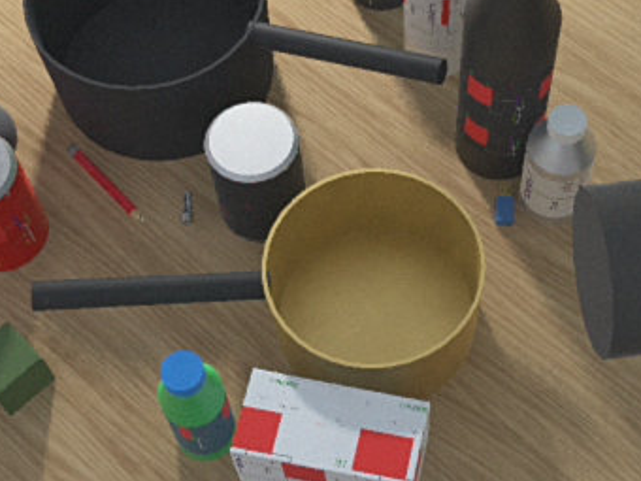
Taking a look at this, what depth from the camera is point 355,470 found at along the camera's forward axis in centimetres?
91.1

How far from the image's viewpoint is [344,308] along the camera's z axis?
1048 millimetres

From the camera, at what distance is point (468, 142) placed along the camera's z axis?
1072mm

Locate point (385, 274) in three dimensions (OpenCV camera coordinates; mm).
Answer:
(55, 29, 1061)

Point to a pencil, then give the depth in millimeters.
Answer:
[104,182], 1113 millimeters

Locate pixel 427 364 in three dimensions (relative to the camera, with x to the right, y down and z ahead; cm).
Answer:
(8.0, 9.3, 94.5)

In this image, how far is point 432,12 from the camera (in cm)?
107.1

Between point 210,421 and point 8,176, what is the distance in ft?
0.822

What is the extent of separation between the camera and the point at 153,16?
120.0 centimetres

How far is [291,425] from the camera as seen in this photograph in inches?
36.60

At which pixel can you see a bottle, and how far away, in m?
(197, 406), 0.912 m

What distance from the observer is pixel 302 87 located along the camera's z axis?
1158 millimetres

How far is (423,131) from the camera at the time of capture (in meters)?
1.129
